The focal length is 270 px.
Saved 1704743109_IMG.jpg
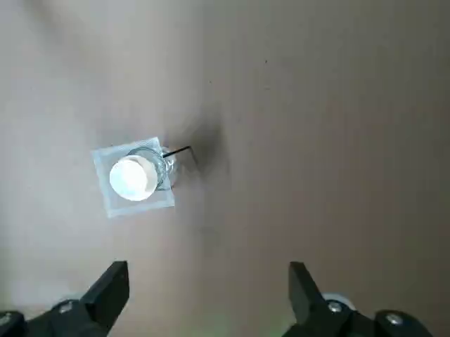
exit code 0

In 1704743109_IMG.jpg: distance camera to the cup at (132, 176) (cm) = 48.3
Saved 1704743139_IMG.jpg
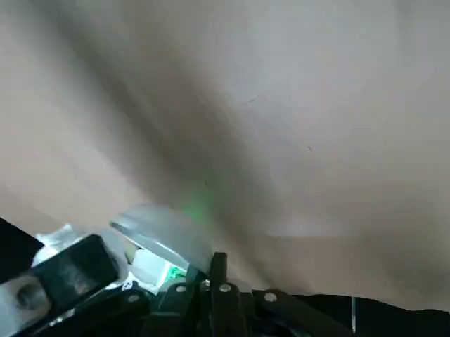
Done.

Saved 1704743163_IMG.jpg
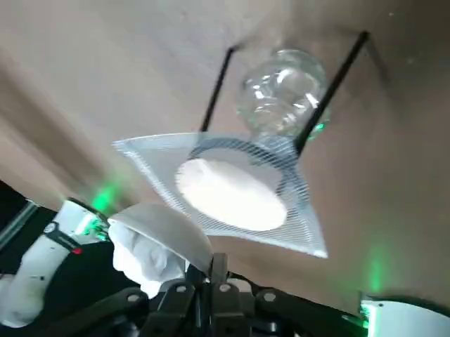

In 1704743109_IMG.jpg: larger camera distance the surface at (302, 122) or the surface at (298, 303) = surface at (302, 122)
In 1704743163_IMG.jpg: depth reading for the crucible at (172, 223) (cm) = 14.2
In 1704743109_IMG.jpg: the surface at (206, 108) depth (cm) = 58.3
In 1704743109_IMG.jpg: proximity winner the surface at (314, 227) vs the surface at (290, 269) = surface at (290, 269)
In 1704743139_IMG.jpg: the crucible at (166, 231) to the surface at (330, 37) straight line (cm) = 23.8
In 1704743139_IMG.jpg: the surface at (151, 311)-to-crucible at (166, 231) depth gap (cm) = 5.4
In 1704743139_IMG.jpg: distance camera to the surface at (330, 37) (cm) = 25.9
